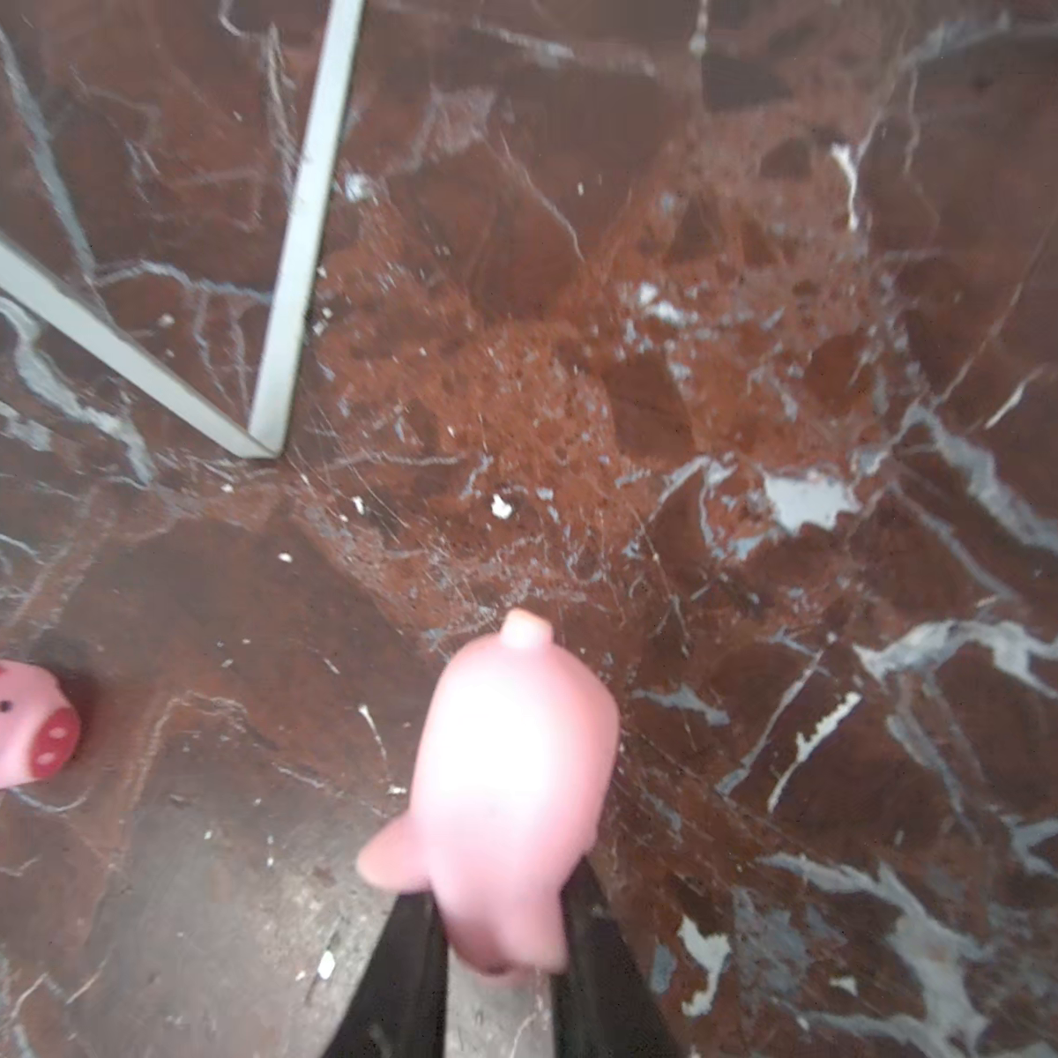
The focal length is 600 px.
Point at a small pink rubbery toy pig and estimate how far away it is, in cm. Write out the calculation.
Location: (493, 835)
Endpoints: (419, 752), (596, 834)
Span in the image = sqrt((596 - 419)^2 + (834 - 752)^2) = 195 px
Physical span ≈ 2.7 cm
Depth = focal length * physical span / span in the image = 600 * 2.7 / 195 = 8.3 cm
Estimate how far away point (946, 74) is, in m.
0.17
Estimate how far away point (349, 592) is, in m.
0.17
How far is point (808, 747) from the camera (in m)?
0.14
